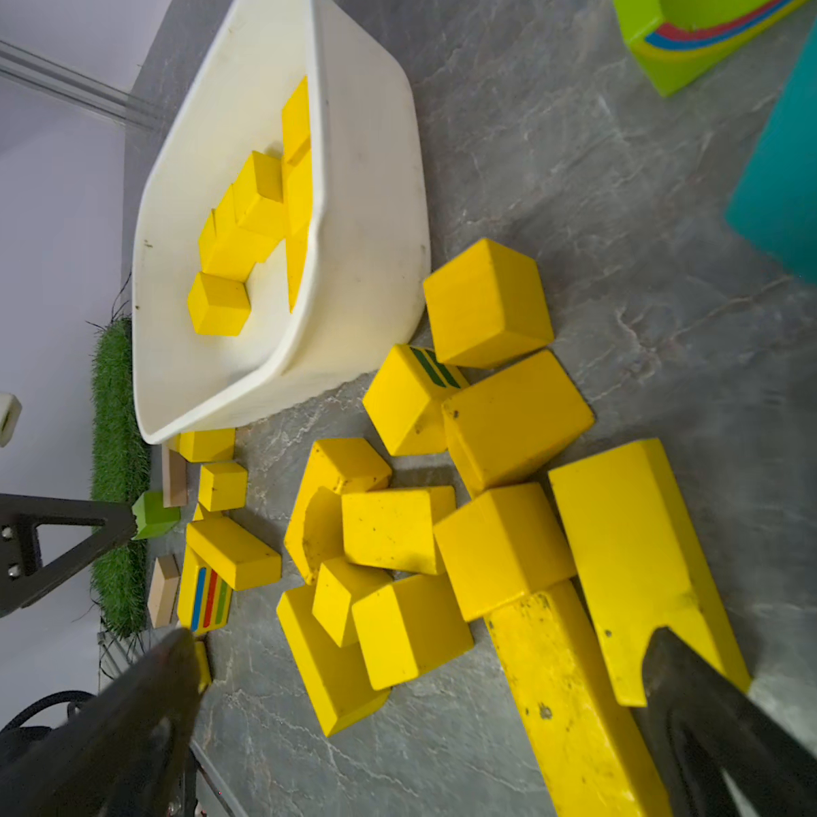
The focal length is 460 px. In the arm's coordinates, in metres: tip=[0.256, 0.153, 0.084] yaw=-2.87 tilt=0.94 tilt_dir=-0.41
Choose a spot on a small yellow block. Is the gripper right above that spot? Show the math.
Small yellow block: at (487, 308)
Spot straight below the gripper: (558, 595)
Offset right in the picture ≈ -0.014 m
Offset up in the picture ≈ 0.080 m
Picture right, in the arm's axes = (cos(yaw), sin(yaw)) = (cos(-2.87), sin(-2.87)) = (-0.963, -0.268)
Picture up, in the arm's axes = (-sin(yaw), cos(yaw)) = (0.268, -0.963)
Move = offset right · picture right + offset up · picture up = -0.014 · (-0.963, -0.268) + 0.080 · (0.268, -0.963) = (0.035, -0.073) m
New position = tip + move = (0.256, 0.153) + (0.035, -0.073) = (0.291, 0.080) m
Distance to move = √(0.035² + (-0.073)²) = 0.081 m
Lined up (within 0.02 m)? 0.081 ≥ 0.02, so no
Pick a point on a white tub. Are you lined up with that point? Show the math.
White tub: at (205, 381)
Spot straight below the gripper: (558, 595)
Offset right in the picture ≈ -0.284 m
Offset up in the picture ≈ 0.078 m
Picture right, in the arm's axes = (cos(yaw), sin(yaw)) = (cos(-2.87), sin(-2.87)) = (-0.963, -0.268)
Picture up, in the arm's axes = (-sin(yaw), cos(yaw)) = (0.268, -0.963)
Move = offset right · picture right + offset up · picture up = -0.284 · (-0.963, -0.268) + 0.078 · (0.268, -0.963) = (0.294, 0.001) m
New position = tip + move = (0.256, 0.153) + (0.294, 0.001) = (0.550, 0.154) m
Distance to move = √(0.294² + 0.001²) = 0.294 m
Lined up (within 0.02 m)? 0.294 ≥ 0.02, so no
